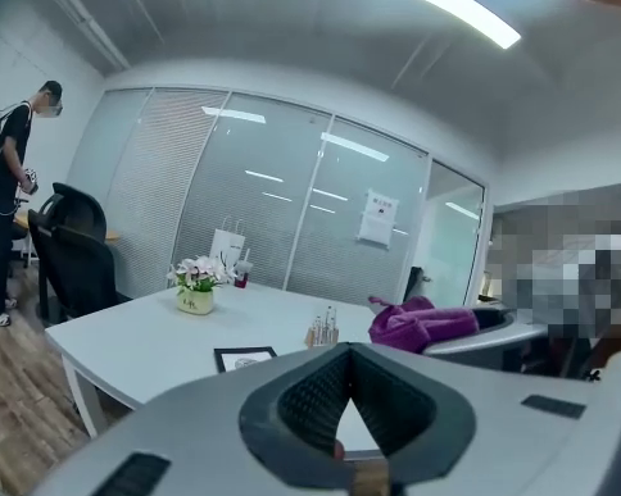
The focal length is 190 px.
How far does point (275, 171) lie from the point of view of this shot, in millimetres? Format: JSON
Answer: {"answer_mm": 1713}
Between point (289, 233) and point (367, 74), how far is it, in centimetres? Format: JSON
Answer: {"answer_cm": 206.7}
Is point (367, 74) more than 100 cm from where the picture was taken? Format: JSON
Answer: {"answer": true}
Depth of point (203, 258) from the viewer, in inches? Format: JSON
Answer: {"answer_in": 25.0}
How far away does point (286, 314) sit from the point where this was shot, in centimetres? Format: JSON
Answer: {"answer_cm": 81.9}
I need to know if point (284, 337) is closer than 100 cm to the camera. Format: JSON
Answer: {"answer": true}
